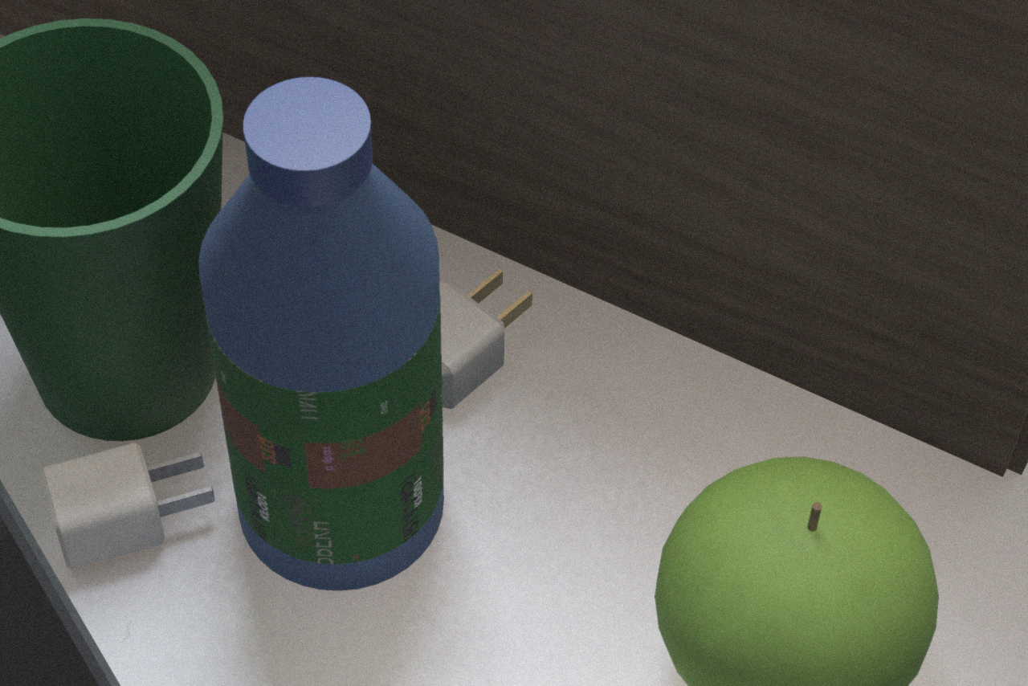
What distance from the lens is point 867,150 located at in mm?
568

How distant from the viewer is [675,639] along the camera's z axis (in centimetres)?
55.8

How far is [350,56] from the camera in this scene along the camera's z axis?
653 mm

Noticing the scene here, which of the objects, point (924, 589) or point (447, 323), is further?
point (447, 323)

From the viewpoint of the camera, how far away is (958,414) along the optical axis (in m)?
0.629

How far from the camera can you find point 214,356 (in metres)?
0.553

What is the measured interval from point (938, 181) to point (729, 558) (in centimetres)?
11.5

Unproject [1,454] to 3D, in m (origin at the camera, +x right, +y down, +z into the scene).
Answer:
(-0.155, 0.034, 0.639)

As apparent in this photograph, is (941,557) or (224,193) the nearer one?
(941,557)

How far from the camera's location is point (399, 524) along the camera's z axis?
596 mm

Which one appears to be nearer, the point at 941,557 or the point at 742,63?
the point at 742,63

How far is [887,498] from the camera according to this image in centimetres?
56.3

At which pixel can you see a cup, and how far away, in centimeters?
(131, 274), 56.9 centimeters

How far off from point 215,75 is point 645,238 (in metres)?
0.159

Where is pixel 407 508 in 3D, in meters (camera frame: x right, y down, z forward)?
(-0.030, 0.046, 0.593)

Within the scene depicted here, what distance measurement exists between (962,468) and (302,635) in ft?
0.672

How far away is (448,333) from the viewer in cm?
64.2

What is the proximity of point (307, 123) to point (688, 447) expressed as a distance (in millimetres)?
196
